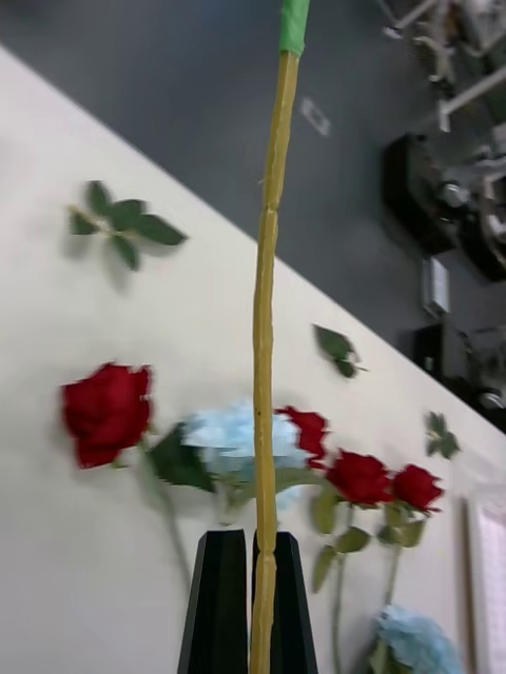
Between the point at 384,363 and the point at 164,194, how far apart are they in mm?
495

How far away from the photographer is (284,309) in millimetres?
611

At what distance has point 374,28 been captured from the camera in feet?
11.13

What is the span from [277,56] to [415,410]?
225.2cm

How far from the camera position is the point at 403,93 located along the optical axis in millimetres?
3504

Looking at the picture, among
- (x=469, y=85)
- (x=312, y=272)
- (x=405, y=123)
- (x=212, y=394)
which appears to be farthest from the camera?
(x=469, y=85)

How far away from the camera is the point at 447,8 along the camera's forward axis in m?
4.18

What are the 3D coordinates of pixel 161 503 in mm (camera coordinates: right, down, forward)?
(-89, 167, 411)

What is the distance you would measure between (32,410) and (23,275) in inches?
4.82

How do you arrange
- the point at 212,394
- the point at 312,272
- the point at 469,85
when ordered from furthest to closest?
1. the point at 469,85
2. the point at 312,272
3. the point at 212,394

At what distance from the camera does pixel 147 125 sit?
1.53m

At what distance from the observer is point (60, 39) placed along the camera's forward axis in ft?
4.47

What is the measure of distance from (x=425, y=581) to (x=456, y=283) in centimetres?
307.5

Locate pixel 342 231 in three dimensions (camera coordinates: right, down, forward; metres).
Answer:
(0.502, -0.585, 2.272)

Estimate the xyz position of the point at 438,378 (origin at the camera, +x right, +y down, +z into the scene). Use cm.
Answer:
(105.0, 23.3, 231.1)

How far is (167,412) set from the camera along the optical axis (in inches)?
17.32

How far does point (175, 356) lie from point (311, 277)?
1.60m

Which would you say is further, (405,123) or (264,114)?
(405,123)

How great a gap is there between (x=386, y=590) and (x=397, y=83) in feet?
12.94

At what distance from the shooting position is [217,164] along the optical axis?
1.73 metres

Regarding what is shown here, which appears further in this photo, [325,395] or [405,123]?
[405,123]

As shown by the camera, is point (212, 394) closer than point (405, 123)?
Yes

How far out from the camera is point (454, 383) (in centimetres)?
239.5
